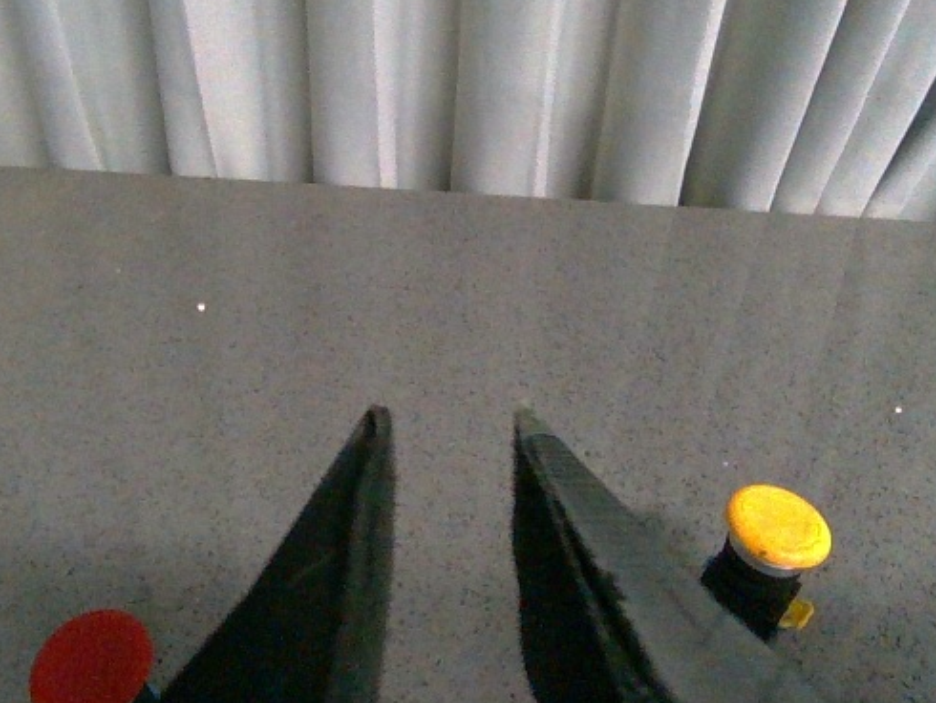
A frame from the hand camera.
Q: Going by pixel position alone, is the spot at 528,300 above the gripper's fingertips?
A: Yes.
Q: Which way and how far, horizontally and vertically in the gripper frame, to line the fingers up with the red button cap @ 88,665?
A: Move the gripper 9.7 centimetres to the left and 15.1 centimetres down.
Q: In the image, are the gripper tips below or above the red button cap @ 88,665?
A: The gripper tips appear above the red button cap @ 88,665 in the image.
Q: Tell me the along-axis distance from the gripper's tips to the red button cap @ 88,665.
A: Roughly 6.3 centimetres.
